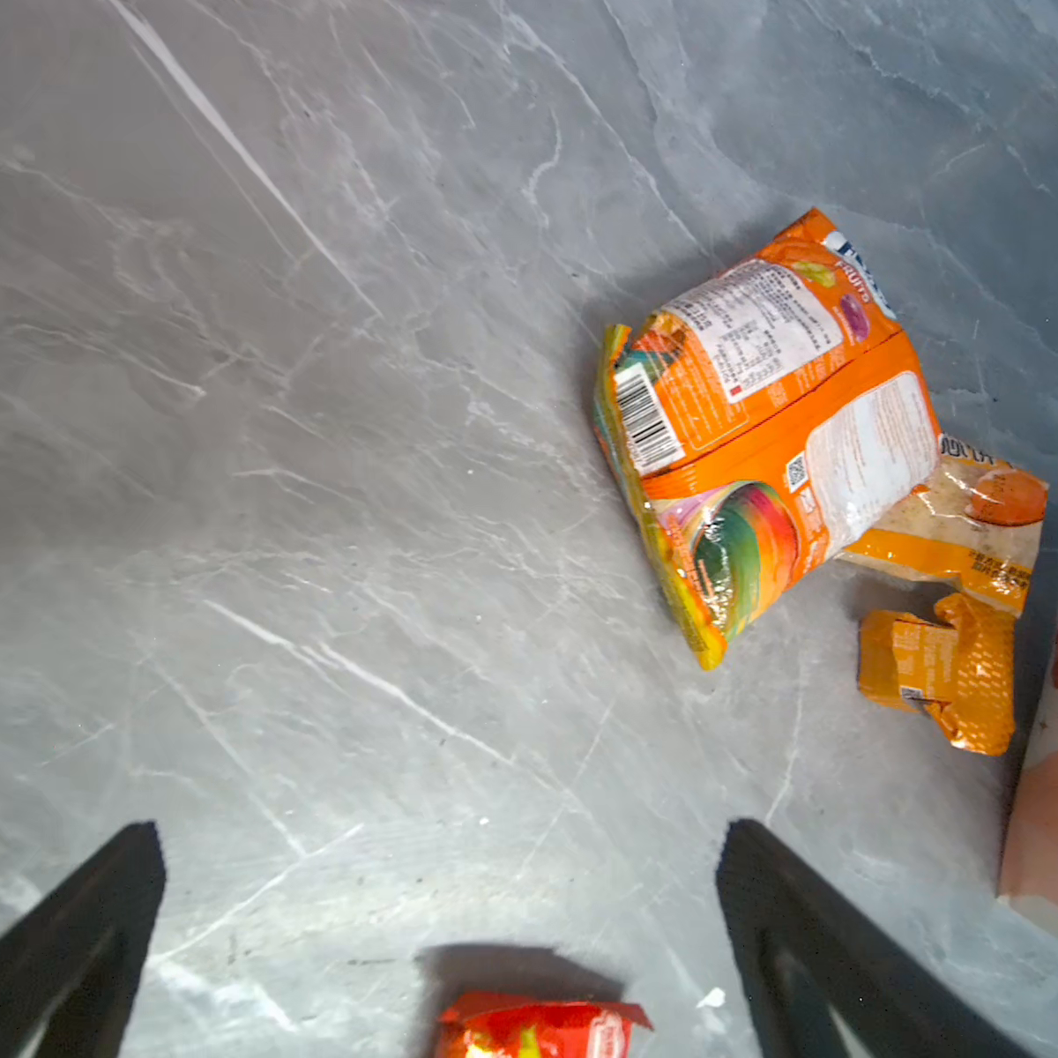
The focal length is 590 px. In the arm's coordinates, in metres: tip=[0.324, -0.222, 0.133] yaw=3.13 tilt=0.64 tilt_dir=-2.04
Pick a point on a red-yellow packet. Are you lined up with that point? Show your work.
Red-yellow packet: at (538, 1025)
Going straight down, the gripper lands at: (331, 710)
Offset right in the picture ≈ 0.070 m
Offset up in the picture ≈ -0.102 m
Picture right, in the arm's axes = (cos(yaw), sin(yaw)) = (cos(3.13), sin(3.13)) = (-1.000, 0.012)
Picture up, in the arm's axes = (-sin(yaw), cos(yaw)) = (-0.012, -1.000)
Move = offset right × picture right + offset up × picture up = 0.070 × (-1.000, 0.012) + (-0.102) × (-0.012, -1.000) = (-0.069, 0.103) m
New position = tip + move = (0.324, -0.222) + (-0.069, 0.103) = (0.255, -0.119) m
Length of the move = √((-0.069)² + 0.103²) = 0.124 m
Lined up (within 0.02 m)? 0.124 ≥ 0.02, so no
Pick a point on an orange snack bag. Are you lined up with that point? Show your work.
Orange snack bag: at (771, 430)
Going straight down, the gripper lands at: (331, 710)
Offset right in the picture ≈ 0.156 m
Offset up in the picture ≈ 0.094 m
Picture right, in the arm's axes = (cos(yaw), sin(yaw)) = (cos(3.13), sin(3.13)) = (-1.000, 0.012)
Picture up, in the arm's axes = (-sin(yaw), cos(yaw)) = (-0.012, -1.000)
Move = offset right × picture right + offset up × picture up = 0.156 × (-1.000, 0.012) + 0.094 × (-0.012, -1.000) = (-0.157, -0.092) m
New position = tip + move = (0.324, -0.222) + (-0.157, -0.092) = (0.167, -0.314) m
Length of the move = √((-0.157)² + (-0.092)²) = 0.182 m
Lined up (within 0.02 m)? 0.182 ≥ 0.02, so no
